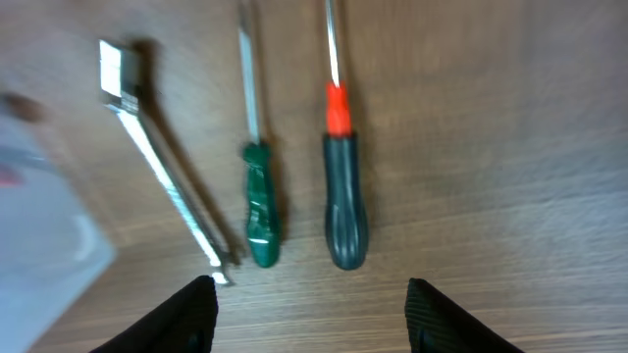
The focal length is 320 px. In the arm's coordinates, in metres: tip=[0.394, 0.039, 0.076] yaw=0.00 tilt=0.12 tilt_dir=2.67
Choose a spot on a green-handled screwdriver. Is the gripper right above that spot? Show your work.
Green-handled screwdriver: pixel (262, 224)
Going straight down, the gripper lands at: (327, 192)
Gap right in the picture ≈ -0.035 m
Gap up in the picture ≈ -0.020 m
Picture right, in the arm's axes = (cos(yaw), sin(yaw)) = (cos(0.00), sin(0.00)) = (1.000, 0.000)
Picture up, in the arm's axes = (-sin(yaw), cos(yaw)) = (0.000, 1.000)
Move = gap right × picture right + gap up × picture up = -0.035 × (1.000, 0.000) + (-0.020) × (0.000, 1.000) = (-0.035, -0.020) m
Target = tip + move = (0.394, 0.039) + (-0.035, -0.020) = (0.359, 0.019) m
Length of the move = √((-0.035)² + (-0.020)²) = 0.040 m
Lined up (within 0.02 m)? 0.040 ≥ 0.02, so no
